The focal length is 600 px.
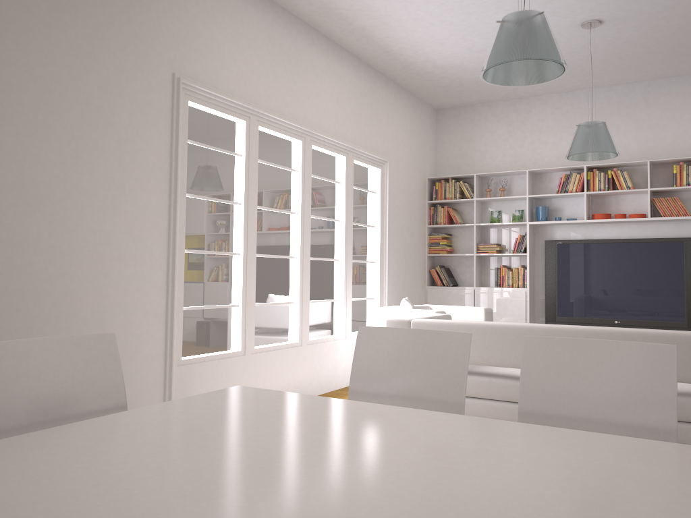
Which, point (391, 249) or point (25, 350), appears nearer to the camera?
point (25, 350)

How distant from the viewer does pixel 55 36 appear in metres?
3.39

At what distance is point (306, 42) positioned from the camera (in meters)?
5.60

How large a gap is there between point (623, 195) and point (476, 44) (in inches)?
104

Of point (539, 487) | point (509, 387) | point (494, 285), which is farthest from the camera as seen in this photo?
point (494, 285)

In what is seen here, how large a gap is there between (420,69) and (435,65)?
0.68 feet

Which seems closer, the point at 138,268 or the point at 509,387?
the point at 509,387

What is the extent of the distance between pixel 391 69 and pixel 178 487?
247 inches

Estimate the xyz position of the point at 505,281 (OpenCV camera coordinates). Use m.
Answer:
(2.01, 0.44, 7.52)

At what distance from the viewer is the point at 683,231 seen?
266 inches

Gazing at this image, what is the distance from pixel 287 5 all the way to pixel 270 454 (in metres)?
4.70

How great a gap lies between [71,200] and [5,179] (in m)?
0.39

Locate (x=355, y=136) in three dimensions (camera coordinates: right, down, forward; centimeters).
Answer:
(10, -117, 638)

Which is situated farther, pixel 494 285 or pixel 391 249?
pixel 494 285

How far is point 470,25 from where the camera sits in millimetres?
5612

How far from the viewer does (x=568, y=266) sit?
729cm

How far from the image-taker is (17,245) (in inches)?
125

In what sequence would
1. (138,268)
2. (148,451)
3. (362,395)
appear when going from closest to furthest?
(148,451), (362,395), (138,268)

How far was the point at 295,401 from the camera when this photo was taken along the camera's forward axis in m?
1.93

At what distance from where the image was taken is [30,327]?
3.23 m

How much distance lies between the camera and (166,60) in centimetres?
410

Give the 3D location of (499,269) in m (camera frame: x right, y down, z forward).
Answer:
(1.94, 0.29, 7.57)

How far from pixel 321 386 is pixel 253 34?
324 cm
